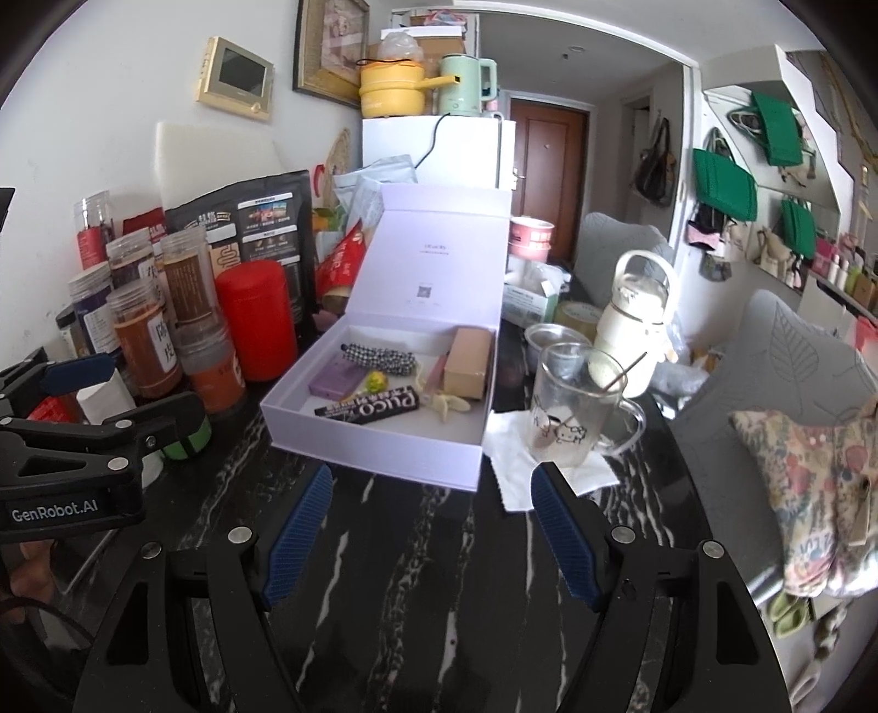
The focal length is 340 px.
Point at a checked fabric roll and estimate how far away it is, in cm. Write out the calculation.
Position in the image: (379, 356)
Edge pixels: (342, 354), (416, 366)
Apparent span = √((416 - 342)² + (366 - 354)²) = 75 px
Actual span ≈ 9.7 cm
Depth = focal length · actual span / apparent span = 340 · 9.7 / 75 = 44.0 cm
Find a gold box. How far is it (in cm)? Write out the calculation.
Position in the image: (467, 363)
Edge pixels: (447, 358), (488, 366)
Apparent span = √((488 - 447)² + (366 - 358)²) = 42 px
Actual span ≈ 4.7 cm
Depth = focal length · actual span / apparent span = 340 · 4.7 / 42 = 38.0 cm
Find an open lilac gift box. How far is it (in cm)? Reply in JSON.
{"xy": [379, 444], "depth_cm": 29.6}
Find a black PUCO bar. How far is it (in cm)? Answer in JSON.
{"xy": [369, 409], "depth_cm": 36.8}
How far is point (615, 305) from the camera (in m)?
0.38
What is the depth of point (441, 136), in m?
0.90
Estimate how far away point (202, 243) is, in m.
0.29
